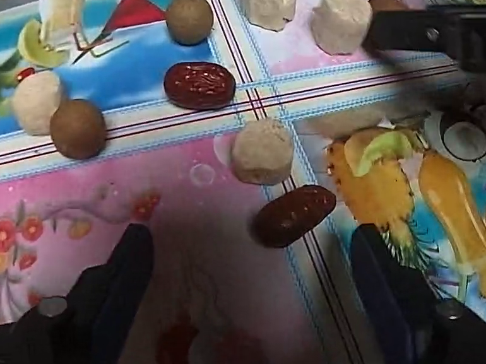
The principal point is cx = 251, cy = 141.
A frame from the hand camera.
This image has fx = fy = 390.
Can you work out the 3D position of the round brown nut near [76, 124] relative to the camera? Please use x right, y down, z forward and give the numbers in centimetres.
[-5.9, -0.3, 12.4]
I need the 3D location of the dark red date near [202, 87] in the camera's coordinate frame (x right, y down, z forward). What is it in centimetres?
[-1.7, -1.8, 14.4]
